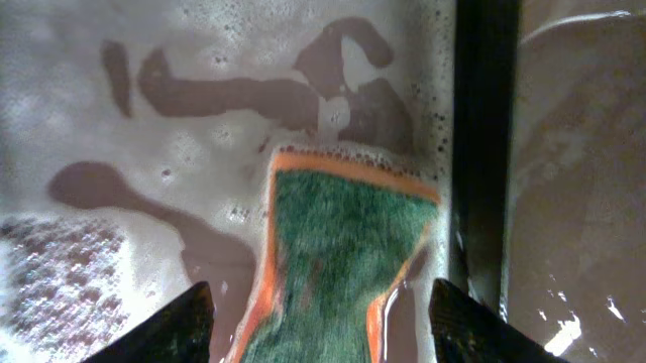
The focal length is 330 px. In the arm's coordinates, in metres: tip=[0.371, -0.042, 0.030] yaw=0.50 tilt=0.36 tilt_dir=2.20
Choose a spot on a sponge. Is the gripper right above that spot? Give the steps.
Sponge: pixel (353, 212)
Spot straight below the gripper: (323, 281)
Error right in the image ≈ 0.009 m
Error up in the image ≈ 0.023 m
Image right, in the arm's axes = (cos(yaw), sin(yaw)) = (cos(0.50), sin(0.50)) = (0.878, 0.479)
Image up, in the arm's axes = (-sin(yaw), cos(yaw)) = (-0.479, 0.878)
Move = error right × image right + error up × image up = 0.009 × (0.878, 0.479) + 0.023 × (-0.479, 0.878) = (-0.003, 0.025) m
Goal = tip + move = (0.371, -0.042) + (-0.003, 0.025) = (0.368, -0.017) m
Length of the move = √((-0.003)² + 0.025²) = 0.025 m
Lined up (within 0.02 m)? 0.025 ≥ 0.02, so no
